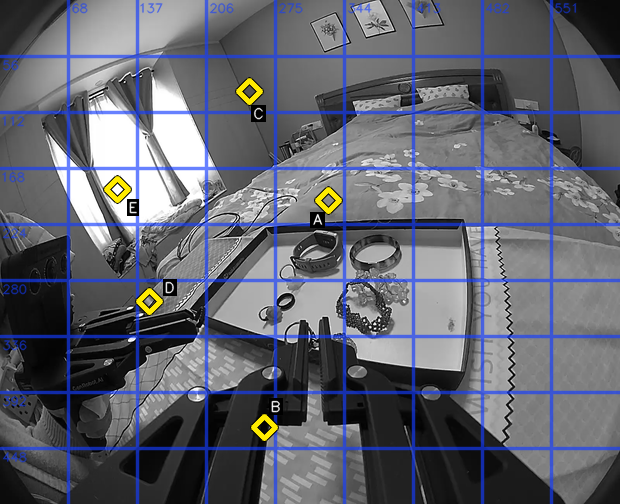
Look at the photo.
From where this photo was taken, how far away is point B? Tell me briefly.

The camera is separated from point B by 2.4 inches.

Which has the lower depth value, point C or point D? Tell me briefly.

Between point C and point D, the lens is nearest to point D.

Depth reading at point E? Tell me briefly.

Point E has a depth from the camera of 66.4 inches.

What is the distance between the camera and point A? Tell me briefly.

Point A has a depth from the camera of 23.2 inches.

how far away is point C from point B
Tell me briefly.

The direct distance between point B and point C works out to 125.9 inches.

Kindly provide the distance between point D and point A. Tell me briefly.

The straight-line distance between point D and point A is 18.8 inches.

